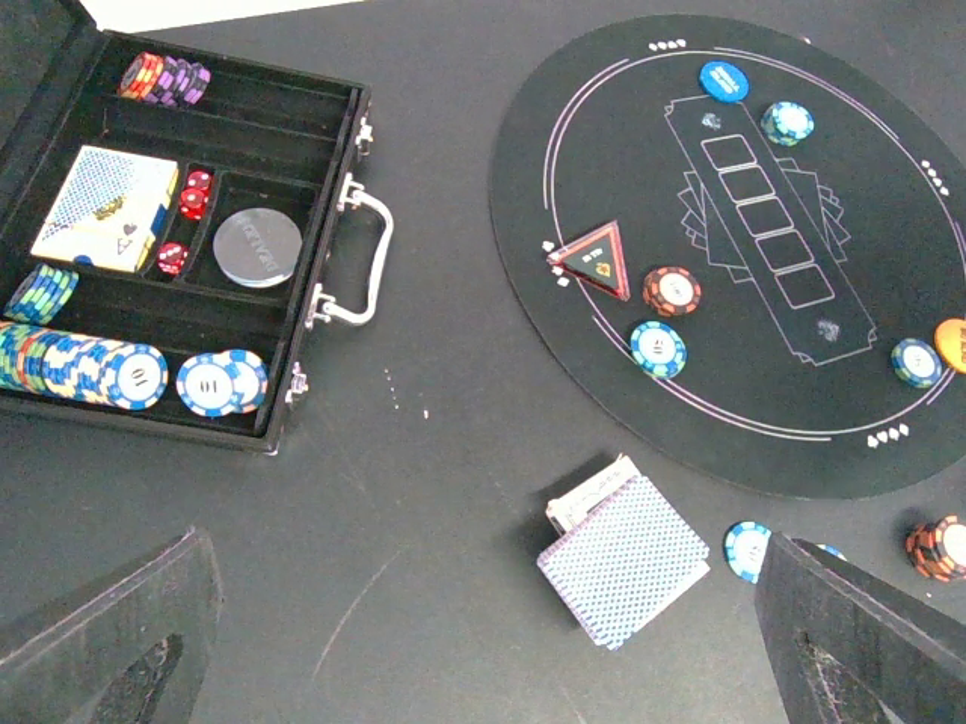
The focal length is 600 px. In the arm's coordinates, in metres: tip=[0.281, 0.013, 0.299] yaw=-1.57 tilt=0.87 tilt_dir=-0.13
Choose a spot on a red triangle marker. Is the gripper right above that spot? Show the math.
Red triangle marker: pixel (593, 261)
Where the gripper would land: (420, 610)
Error right in the image ≈ 0.122 m
Error up in the image ≈ 0.255 m
Image right, in the arm's axes = (cos(yaw), sin(yaw)) = (cos(-1.57), sin(-1.57)) = (0.001, -1.000)
Image up, in the arm's axes = (-sin(yaw), cos(yaw)) = (1.000, 0.001)
Move = error right × image right + error up × image up = 0.122 × (0.001, -1.000) + 0.255 × (1.000, 0.001) = (0.255, -0.122) m
New position = tip + move = (0.281, 0.013) + (0.255, -0.122) = (0.536, -0.109) m
Distance to move = √(0.255² + (-0.122)²) = 0.283 m
Lined up (within 0.02 m)? 0.283 ≥ 0.02, so no
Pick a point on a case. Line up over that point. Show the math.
Case: pixel (287, 166)
Where the gripper would land: (420, 610)
Error right in the image ≈ -0.118 m
Error up in the image ≈ 0.312 m
Image right, in the arm's axes = (cos(yaw), sin(yaw)) = (cos(-1.57), sin(-1.57)) = (0.001, -1.000)
Image up, in the arm's axes = (-sin(yaw), cos(yaw)) = (1.000, 0.001)
Move = error right × image right + error up × image up = -0.118 × (0.001, -1.000) + 0.312 × (1.000, 0.001) = (0.312, 0.118) m
New position = tip + move = (0.281, 0.013) + (0.312, 0.118) = (0.593, 0.131) m
Distance to move = √(0.312² + 0.118²) = 0.334 m
Lined up already (within 0.02 m)? 0.334 ≥ 0.02, so no
